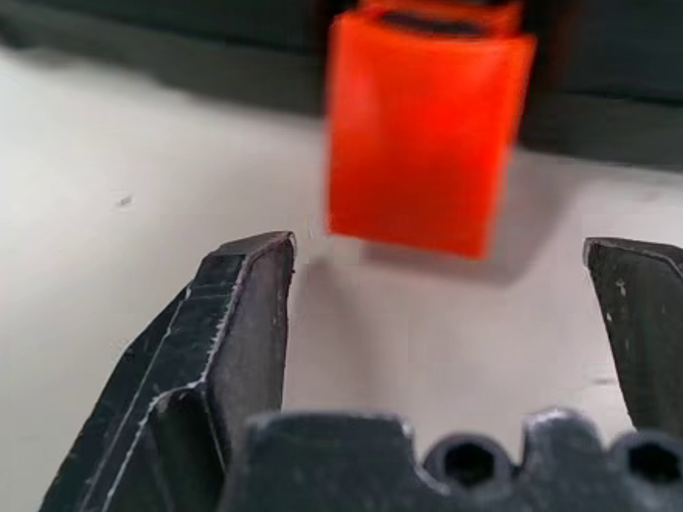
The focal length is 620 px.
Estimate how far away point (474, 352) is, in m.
0.11
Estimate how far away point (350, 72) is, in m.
0.09
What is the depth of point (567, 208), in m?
0.12
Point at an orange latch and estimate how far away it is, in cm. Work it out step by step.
Position in the image: (427, 72)
Edges: (328, 101), (515, 133)
Size in pixels = sqrt((515 - 328)^2 + (133 - 101)^2) = 190 px
Real size ≈ 2.9 cm
Depth = focal length * real size / size in pixels = 620 * 2.9 / 190 = 9.5 cm
